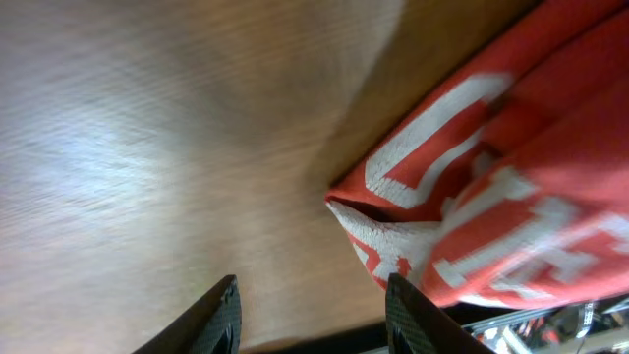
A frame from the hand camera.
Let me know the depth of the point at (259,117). 3.7 in.
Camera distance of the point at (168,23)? 2.8 in.
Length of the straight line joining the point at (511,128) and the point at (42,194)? 6.1 in.
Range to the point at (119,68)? 3.0 in.
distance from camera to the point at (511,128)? 4.2 in.
